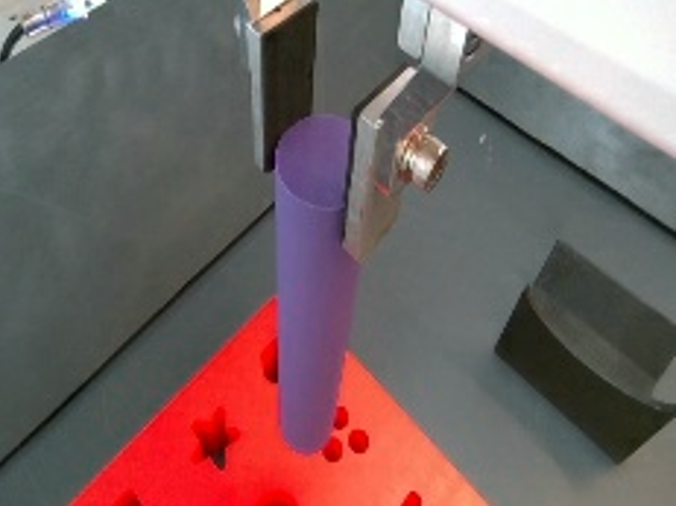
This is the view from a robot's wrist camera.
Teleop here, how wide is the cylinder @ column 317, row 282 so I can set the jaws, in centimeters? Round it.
Just about 3 centimeters.
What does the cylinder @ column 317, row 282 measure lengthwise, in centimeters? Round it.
Somewhere around 15 centimeters.
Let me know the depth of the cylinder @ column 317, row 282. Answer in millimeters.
Close to 168 millimeters.
